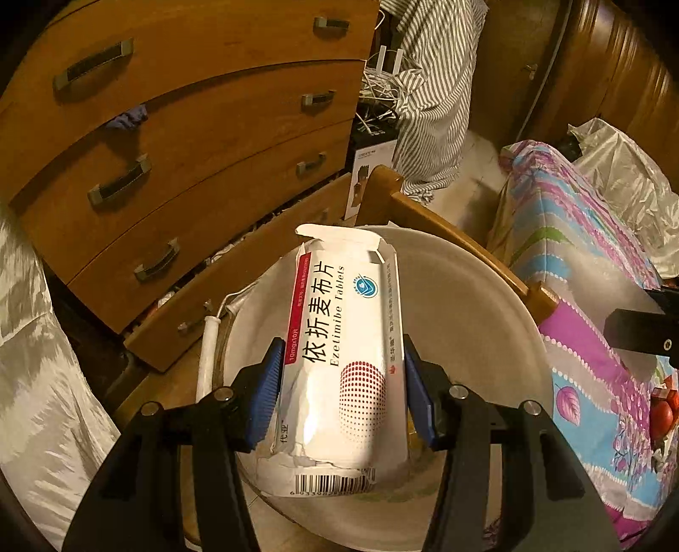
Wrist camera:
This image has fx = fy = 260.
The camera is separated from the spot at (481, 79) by 1439mm.
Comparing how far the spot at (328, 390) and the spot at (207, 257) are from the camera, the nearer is the spot at (328, 390).
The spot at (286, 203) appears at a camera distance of 613mm.
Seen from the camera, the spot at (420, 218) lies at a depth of 243mm.
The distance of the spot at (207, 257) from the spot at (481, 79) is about 2368mm.
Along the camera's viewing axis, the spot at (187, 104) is 242mm out.
